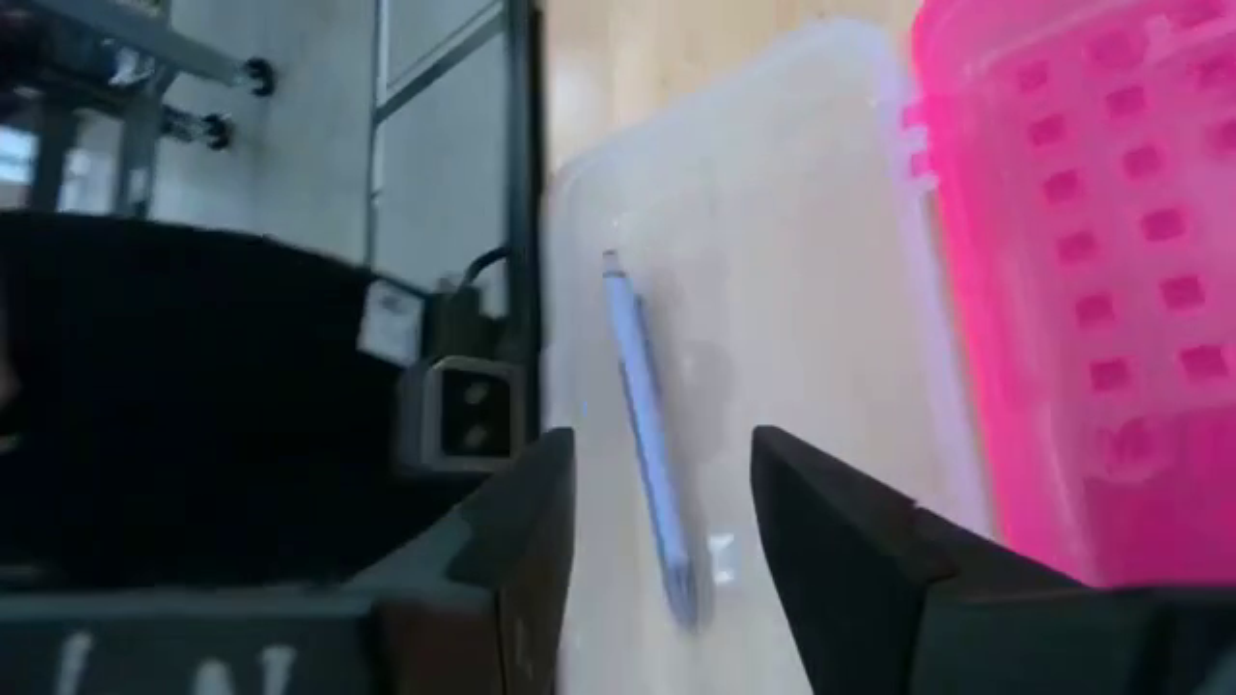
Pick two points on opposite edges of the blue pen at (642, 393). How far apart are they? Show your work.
Real size ≈ 14.9 cm
Edges: (614, 251), (689, 628)
Size in the image = √((689 − 614)² + (628 − 251)²) = 384 px
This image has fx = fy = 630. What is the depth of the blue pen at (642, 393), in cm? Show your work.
Depth = focal length × real size ÷ size in the image = 630 × 14.9 ÷ 384 = 24.4 cm
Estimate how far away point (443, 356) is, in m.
0.27
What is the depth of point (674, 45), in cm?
26.8
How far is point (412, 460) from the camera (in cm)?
25.2
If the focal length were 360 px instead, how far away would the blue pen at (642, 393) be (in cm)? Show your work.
Depth = focal length × real size ÷ size in the image = 360 × 14.9 ÷ 384 = 14.0 cm
